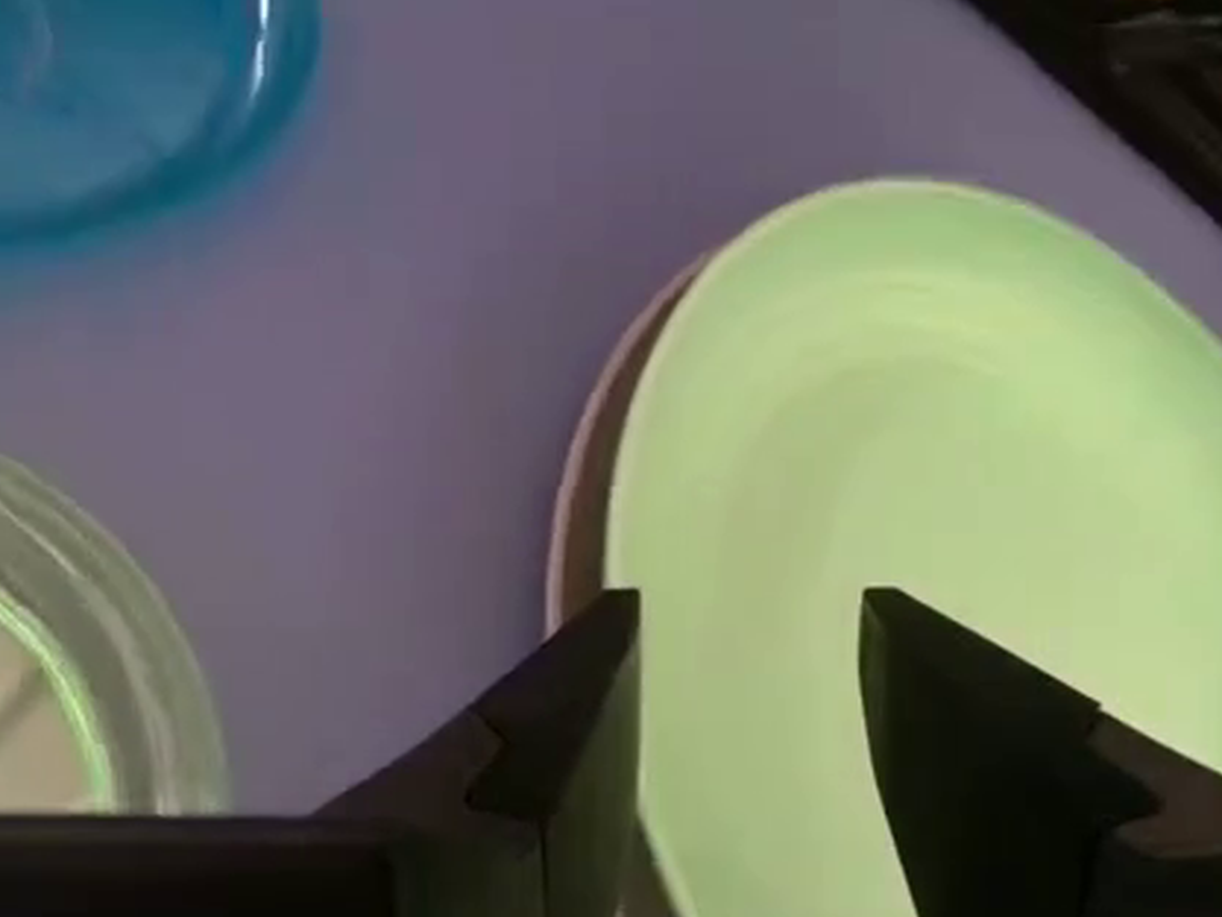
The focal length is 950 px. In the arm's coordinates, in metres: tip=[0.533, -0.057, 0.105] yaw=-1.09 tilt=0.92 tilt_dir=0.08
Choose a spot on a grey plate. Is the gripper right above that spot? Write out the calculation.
Grey plate: pixel (581, 496)
Spot straight below the gripper: (483, 761)
Error right in the picture ≈ 0.012 m
Error up in the picture ≈ 0.053 m
Picture right, in the arm's axes = (cos(yaw), sin(yaw)) = (cos(-1.09), sin(-1.09)) = (0.462, -0.887)
Picture up, in the arm's axes = (-sin(yaw), cos(yaw)) = (0.887, 0.462)
Move = error right · picture right + error up · picture up = 0.012 · (0.462, -0.887) + 0.053 · (0.887, 0.462) = (0.053, 0.014) m
Goal = tip + move = (0.533, -0.057) + (0.053, 0.014) = (0.586, -0.043) m
Length of the move = √(0.053² + 0.014²) = 0.055 m
Lined up (within 0.02 m)? 0.055 ≥ 0.02, so no
